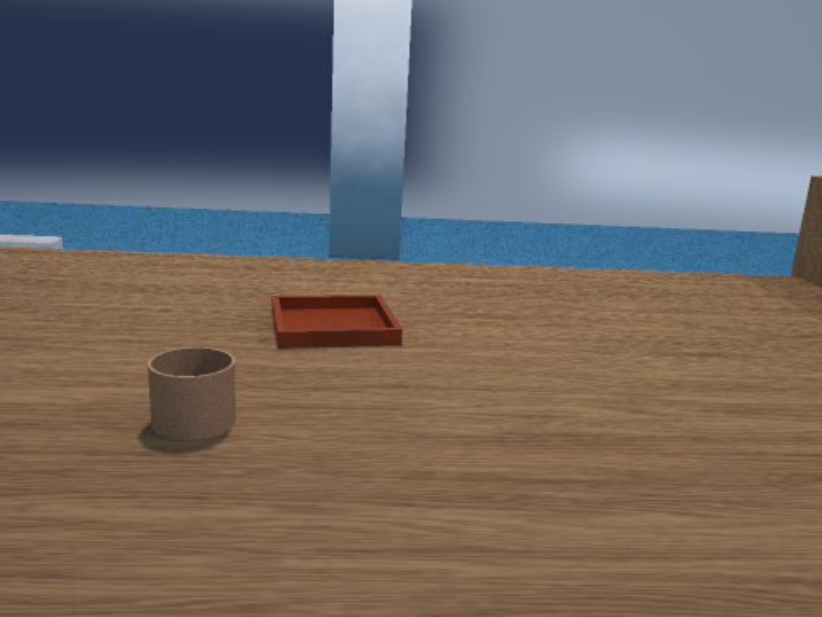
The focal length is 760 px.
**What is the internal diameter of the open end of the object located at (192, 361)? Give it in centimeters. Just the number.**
6

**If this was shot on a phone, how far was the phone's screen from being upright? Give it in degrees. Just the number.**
17

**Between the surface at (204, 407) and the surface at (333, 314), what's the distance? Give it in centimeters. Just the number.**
30

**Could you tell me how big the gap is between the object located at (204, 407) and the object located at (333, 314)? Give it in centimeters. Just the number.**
14

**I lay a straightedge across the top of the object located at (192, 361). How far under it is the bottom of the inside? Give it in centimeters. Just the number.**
4

